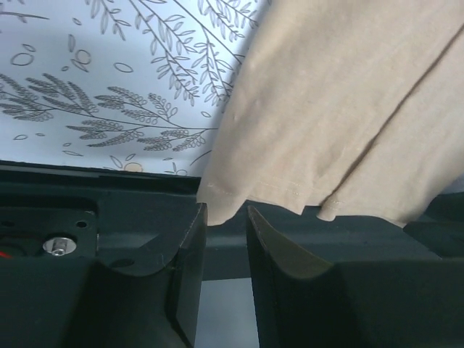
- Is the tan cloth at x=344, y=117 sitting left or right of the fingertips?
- Right, I think.
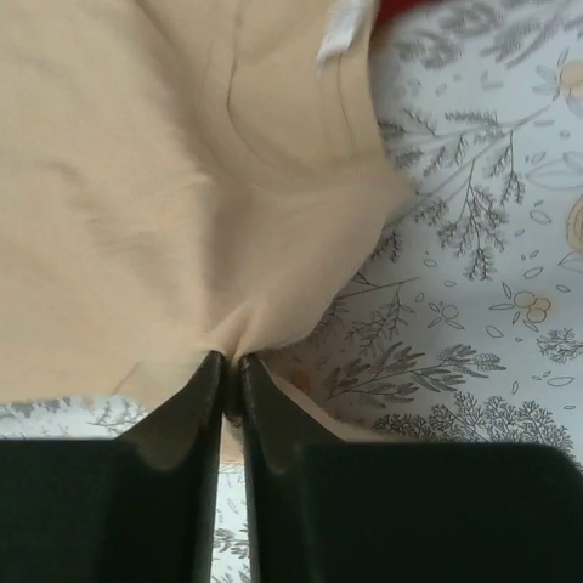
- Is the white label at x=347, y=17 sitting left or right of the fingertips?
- Right, I think.
